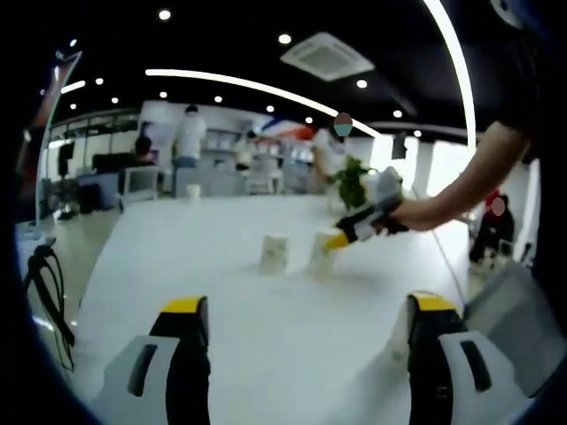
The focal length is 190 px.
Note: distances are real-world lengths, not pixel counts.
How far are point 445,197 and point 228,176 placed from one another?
1.140 metres

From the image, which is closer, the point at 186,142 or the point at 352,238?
the point at 352,238

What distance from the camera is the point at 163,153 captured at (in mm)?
2464

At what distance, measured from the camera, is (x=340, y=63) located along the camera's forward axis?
184.1 cm

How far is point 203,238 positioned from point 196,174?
0.648 metres

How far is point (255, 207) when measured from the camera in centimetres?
92.8

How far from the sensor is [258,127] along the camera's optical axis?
478.8 cm

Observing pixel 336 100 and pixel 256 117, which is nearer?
pixel 336 100

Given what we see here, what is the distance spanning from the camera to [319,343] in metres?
0.228

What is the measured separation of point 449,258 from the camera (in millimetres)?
559

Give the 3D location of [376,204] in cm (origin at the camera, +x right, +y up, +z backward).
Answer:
(13.9, 2.4, -34.3)

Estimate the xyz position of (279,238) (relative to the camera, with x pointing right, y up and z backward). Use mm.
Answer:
(-50, -42, -376)

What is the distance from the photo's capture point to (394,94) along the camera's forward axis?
290.9 centimetres

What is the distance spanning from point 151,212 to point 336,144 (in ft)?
5.424

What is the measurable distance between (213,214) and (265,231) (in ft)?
0.887

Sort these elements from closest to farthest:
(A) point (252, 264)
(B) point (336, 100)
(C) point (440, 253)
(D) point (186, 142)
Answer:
1. (A) point (252, 264)
2. (C) point (440, 253)
3. (D) point (186, 142)
4. (B) point (336, 100)

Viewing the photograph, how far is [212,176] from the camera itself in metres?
1.033

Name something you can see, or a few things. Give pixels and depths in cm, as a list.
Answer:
- potted plant [353, 181]: 86.2 cm
- white table [222, 283]: 32.7 cm
